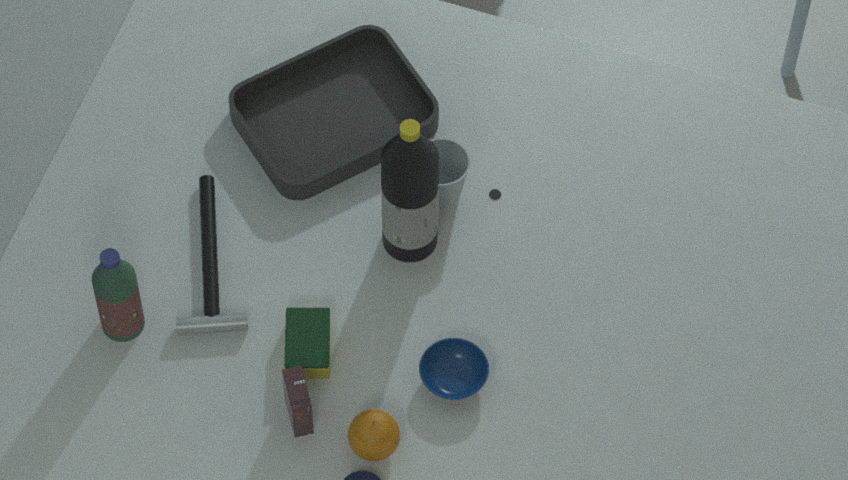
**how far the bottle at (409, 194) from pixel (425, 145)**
0.09 m

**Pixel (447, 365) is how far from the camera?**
3.58 m

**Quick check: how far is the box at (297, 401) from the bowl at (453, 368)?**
0.27 m

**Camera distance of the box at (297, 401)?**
3.45 m

